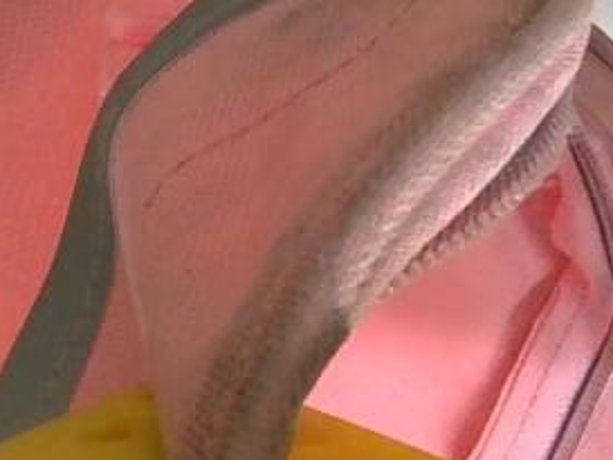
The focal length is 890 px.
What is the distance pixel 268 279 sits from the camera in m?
0.07

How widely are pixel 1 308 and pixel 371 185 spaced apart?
124mm

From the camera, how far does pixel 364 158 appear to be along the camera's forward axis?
2.86 inches

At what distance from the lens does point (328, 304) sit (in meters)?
0.07

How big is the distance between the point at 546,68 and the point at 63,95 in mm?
126

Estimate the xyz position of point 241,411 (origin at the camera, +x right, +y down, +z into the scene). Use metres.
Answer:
(-0.005, 0.013, 0.064)

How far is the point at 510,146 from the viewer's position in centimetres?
8.1

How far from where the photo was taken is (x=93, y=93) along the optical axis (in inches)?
7.33

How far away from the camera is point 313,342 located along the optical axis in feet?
0.22

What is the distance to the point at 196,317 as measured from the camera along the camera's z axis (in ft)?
0.23

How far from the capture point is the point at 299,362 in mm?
66

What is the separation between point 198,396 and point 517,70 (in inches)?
1.59

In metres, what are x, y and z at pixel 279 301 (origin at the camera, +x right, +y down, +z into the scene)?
(-0.002, 0.005, 0.067)

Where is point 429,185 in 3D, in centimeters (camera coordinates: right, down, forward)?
(1.0, -0.4, 7.3)

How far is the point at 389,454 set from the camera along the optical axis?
0.08 meters
